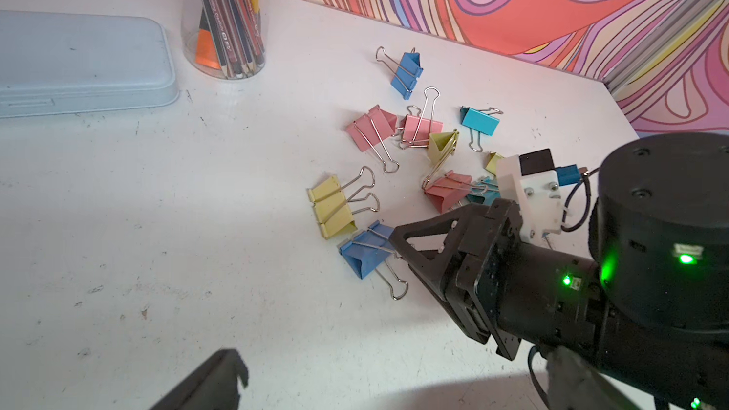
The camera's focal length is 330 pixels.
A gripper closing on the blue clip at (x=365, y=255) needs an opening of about 34 millimeters.
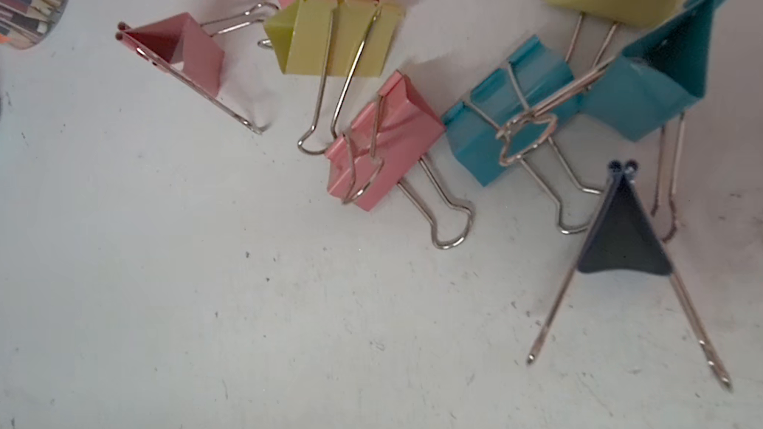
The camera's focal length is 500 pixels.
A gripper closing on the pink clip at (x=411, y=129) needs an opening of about 30 millimeters.
